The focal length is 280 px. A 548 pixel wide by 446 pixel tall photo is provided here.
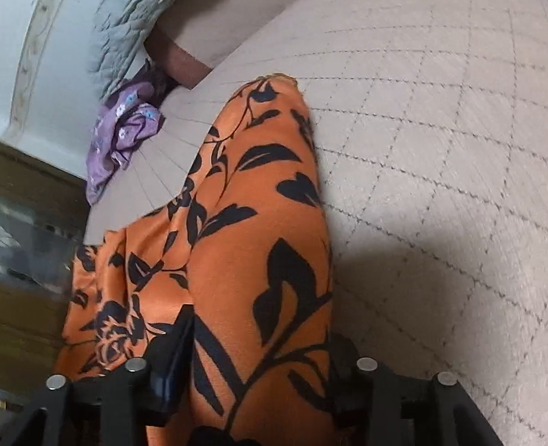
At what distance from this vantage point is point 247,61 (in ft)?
1.196

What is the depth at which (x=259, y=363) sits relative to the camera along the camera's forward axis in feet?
0.243

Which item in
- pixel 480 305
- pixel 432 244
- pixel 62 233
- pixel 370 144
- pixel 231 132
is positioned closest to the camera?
pixel 480 305

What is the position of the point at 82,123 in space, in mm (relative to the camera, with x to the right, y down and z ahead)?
(-805, -441, 936)

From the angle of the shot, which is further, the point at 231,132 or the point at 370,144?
the point at 231,132

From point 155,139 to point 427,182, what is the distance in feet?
1.756

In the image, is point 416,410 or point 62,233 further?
point 62,233

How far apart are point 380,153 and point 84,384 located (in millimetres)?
178

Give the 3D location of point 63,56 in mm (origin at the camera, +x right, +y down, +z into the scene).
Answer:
(-723, -615, 646)

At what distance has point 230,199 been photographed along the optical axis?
0.117 m

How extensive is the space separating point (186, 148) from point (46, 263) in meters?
1.002

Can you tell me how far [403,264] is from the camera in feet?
0.390

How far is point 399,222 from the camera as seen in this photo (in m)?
0.129

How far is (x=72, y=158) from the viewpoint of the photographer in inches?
42.11

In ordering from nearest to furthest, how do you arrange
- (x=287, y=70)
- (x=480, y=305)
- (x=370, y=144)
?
(x=480, y=305) → (x=370, y=144) → (x=287, y=70)

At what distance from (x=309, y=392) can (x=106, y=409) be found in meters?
0.057

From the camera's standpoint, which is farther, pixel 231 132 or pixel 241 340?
pixel 231 132

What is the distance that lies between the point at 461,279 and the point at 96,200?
2.812 ft

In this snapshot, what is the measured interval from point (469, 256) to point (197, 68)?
0.579 m

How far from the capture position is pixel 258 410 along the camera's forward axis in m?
0.066

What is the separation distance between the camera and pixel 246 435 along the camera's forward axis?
6.1cm

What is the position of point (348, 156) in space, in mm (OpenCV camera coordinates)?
(47, -42, 169)

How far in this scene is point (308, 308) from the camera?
0.287ft
